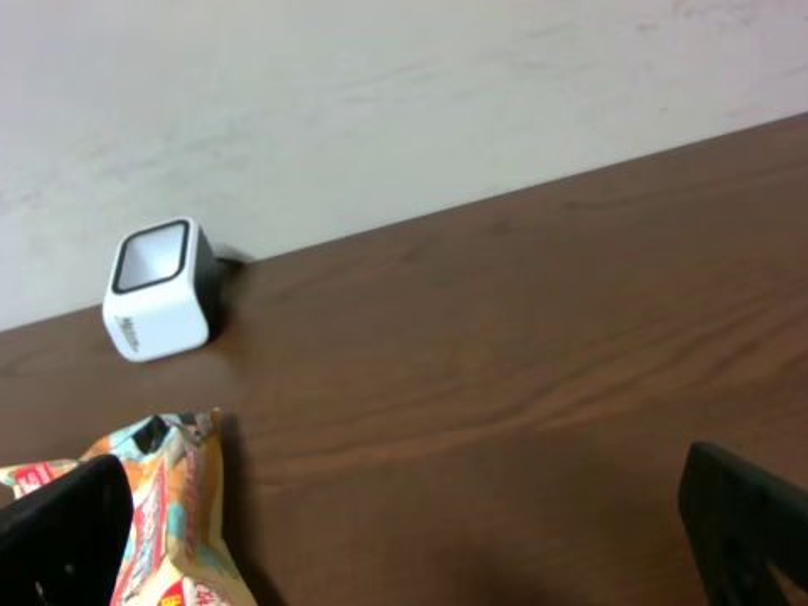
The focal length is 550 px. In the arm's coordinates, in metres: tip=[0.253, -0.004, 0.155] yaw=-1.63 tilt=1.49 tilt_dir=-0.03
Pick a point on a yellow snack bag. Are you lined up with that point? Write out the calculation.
Yellow snack bag: pixel (175, 571)
Where the gripper would land, going straight down: below the picture
Offset right in the picture ≈ -0.123 m
Offset up in the picture ≈ 0.074 m
Picture right, in the arm's axes = (cos(yaw), sin(yaw)) = (cos(-1.63), sin(-1.63)) = (-0.059, -0.998)
Picture up, in the arm's axes = (-sin(yaw), cos(yaw)) = (0.998, -0.059)
Move = offset right × picture right + offset up × picture up = -0.123 × (-0.059, -0.998) + 0.074 × (0.998, -0.059) = (0.081, 0.118) m
New position = tip + move = (0.253, -0.004) + (0.081, 0.118) = (0.334, 0.114) m
Length of the move = √(0.081² + 0.118²) = 0.143 m
Lined up (within 0.02 m)? 0.143 ≥ 0.02, so no
